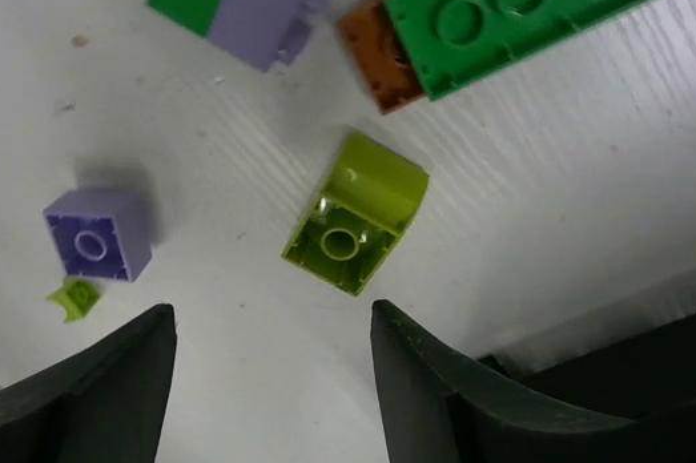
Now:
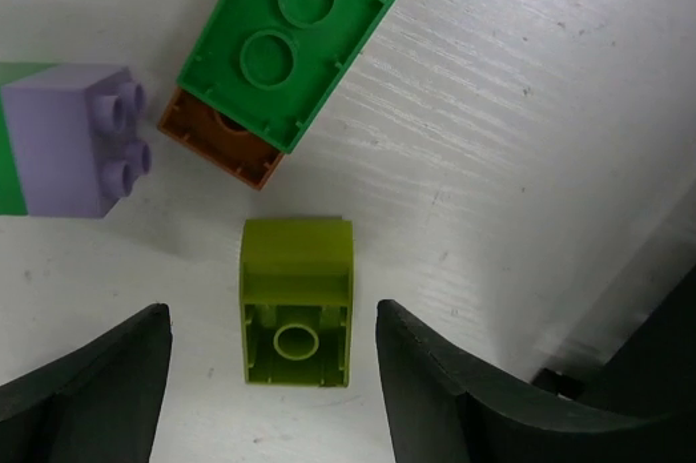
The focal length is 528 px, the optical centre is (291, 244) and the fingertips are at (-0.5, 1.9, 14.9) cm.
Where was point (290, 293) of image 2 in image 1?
[358, 205]
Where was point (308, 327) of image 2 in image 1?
[355, 238]
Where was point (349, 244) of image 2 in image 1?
[421, 192]
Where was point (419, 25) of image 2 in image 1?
[571, 57]
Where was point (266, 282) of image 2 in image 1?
[344, 188]
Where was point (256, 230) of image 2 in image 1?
[358, 144]
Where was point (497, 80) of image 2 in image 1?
[597, 127]
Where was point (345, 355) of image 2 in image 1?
[370, 272]
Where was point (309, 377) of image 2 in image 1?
[332, 275]
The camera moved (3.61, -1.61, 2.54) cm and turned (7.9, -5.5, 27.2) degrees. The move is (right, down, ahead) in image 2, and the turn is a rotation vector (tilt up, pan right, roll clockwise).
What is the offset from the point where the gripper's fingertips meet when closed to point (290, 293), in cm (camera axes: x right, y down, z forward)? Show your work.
Match in image 1: (358, 205)
Lens distortion: small
Without the rotation = (358, 205) rotated by (-7.9, 5.5, -27.2) degrees = (399, 237)
Disparity in x = 399 − 290 = 109 px
Pixels from centre = 399 − 291 = 108 px
Depth = (focal length × move right − pixels from centre × move ahead) / disparity = (528 × 3.61 − 108 × 2.54) / 109 = (1906.08 − 274.32) / 109 = 1631.76 / 109 = 15.0 cm
Right of the camera = (x − centre x) × depth / focal length = (290 − 291) × 15.0 / 528 = 0.0 cm
Down from the camera = (y − centre y) × depth / focal length = (293 − 244) × 15.0 / 528 = 1.4 cm
From the fingertips = (right, down, depth) − fingertips = (0.0, 1.4, 15.0) − (-0.5, 1.9, 14.9) = (0.5, -0.5, 0.1) cm
Between the fingers? yes
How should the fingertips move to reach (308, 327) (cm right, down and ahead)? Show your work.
Match in image 1: (355, 238)
Lens distortion: small
Without the rotation = (355, 238) rotated by (-7.9, 5.5, -27.2) degrees = (413, 268)
Disparity in x = 413 − 308 = 105 px
Pixels from centre = 413 − 291 = 122 px
Depth = (focal length × move right − pixels from centre × move ahead) / disparity = (528 × 3.61 − 122 × 2.54) / 105 = (1906.08 − 309.88) / 105 = 1596.2 / 105 = 15.2 cm
Right of the camera = (x − centre x) × depth / focal length = (308 − 291) × 15.2 / 528 = 0.5 cm
Down from the camera = (y − centre y) × depth / focal length = (327 − 244) × 15.2 / 528 = 2.4 cm
From the fingertips = (right, down, depth) − fingertips = (0.5, 2.4, 15.2) − (-0.5, 1.9, 14.9) = (1.0, 0.5, 0.3) cm
Between the fingers? yes
